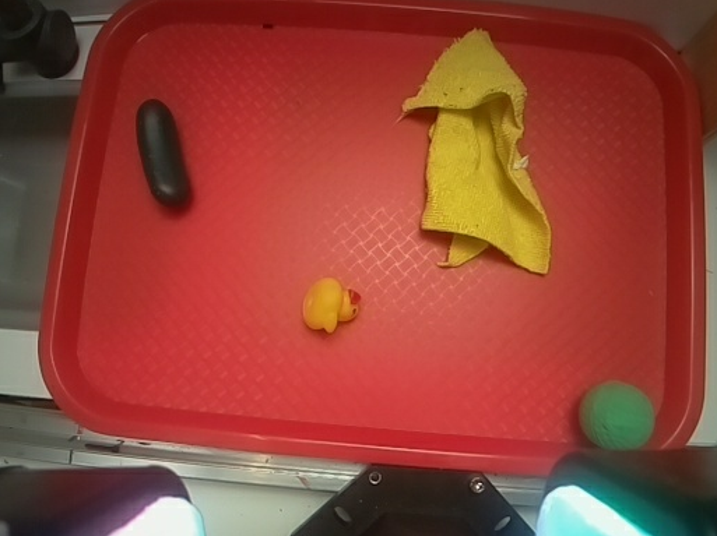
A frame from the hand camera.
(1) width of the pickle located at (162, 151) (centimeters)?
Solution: 2.6
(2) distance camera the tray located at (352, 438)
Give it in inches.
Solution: 11.3
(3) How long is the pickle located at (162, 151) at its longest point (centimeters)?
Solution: 7.3
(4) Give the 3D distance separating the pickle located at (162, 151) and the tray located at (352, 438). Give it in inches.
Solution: 8.8
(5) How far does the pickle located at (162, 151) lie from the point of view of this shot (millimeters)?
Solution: 295
